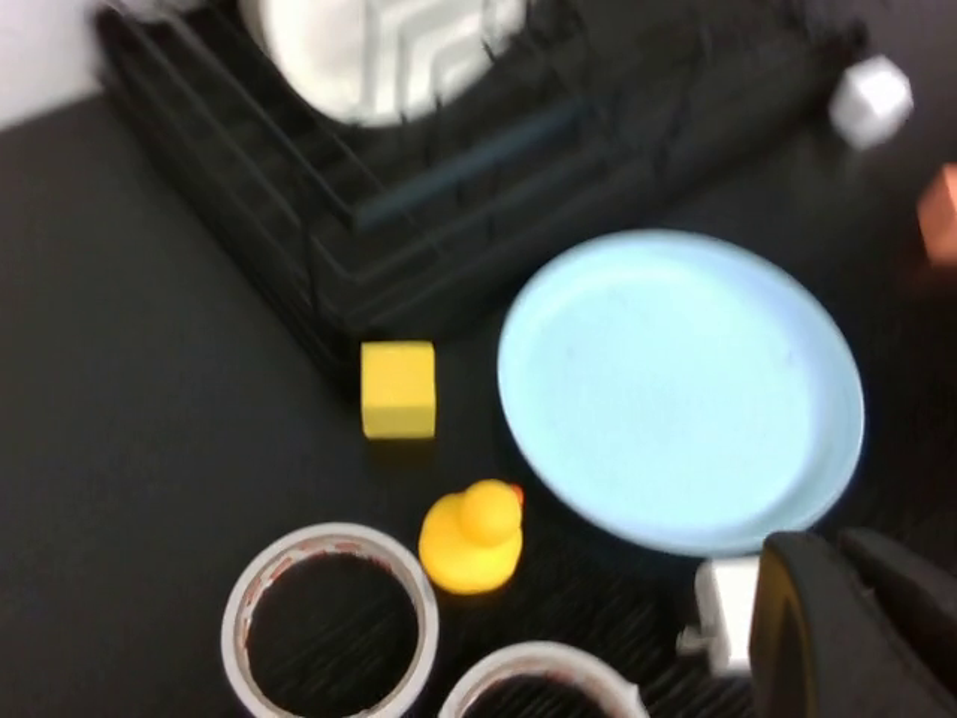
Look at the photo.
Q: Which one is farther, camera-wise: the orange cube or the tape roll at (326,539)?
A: The orange cube, by depth.
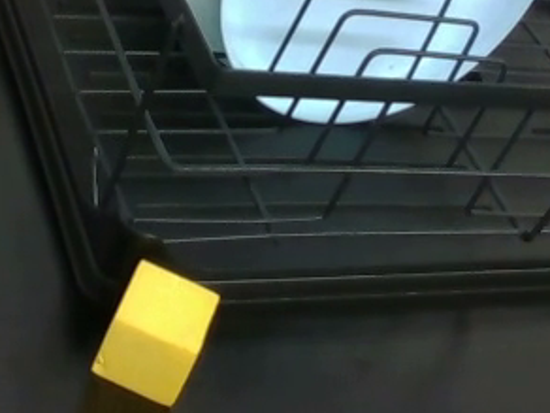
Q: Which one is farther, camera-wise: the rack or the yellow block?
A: The rack, by depth.
